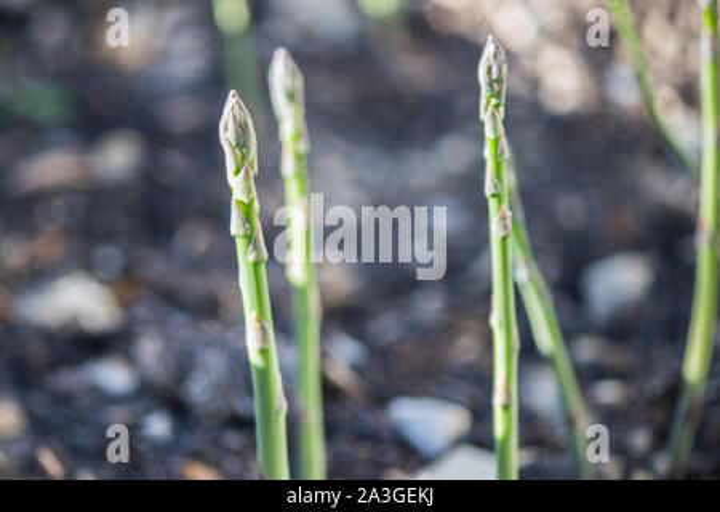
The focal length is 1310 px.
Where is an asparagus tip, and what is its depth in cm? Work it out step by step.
Position in the image: (237, 136)
Edges: (232, 90), (242, 168)
Apparent span = √((242 − 232)² + (168 − 90)²) = 79 px
Real span ≈ 2.9 cm
Distance from the camera = focal length × real span / apparent span = 1310 × 2.9 / 79 = 48.1 cm
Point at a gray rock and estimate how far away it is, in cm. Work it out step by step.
Position in the image: (72, 306)
Edges: (15, 304), (122, 311)
Apparent span = √((122 − 15)² + (311 − 304)²) = 107 px
Real span ≈ 6.1 cm
Distance from the camera = focal length × real span / apparent span = 1310 × 6.1 / 107 = 74.7 cm
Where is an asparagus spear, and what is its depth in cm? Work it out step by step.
Position in the image: (501, 260)
Edges: (492, 36), (508, 477)
Apparent span = √((508 − 492)² + (477 − 36)²) = 441 px
Real span ≈ 17.2 cm
Distance from the camera = focal length × real span / apparent span = 1310 × 17.2 / 441 = 51.1 cm
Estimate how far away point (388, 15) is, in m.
1.000
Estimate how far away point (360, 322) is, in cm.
78.9
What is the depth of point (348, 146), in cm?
93.3
